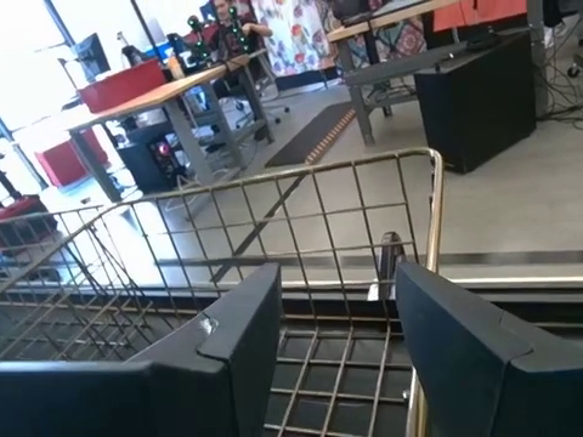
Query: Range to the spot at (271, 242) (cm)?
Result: 222.8 cm
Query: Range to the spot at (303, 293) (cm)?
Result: 35.1 cm
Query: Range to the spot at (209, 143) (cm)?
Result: 343.9 cm
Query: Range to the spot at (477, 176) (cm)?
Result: 203.9 cm
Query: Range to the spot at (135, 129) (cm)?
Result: 329.2 cm
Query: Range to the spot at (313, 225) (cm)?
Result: 221.5 cm
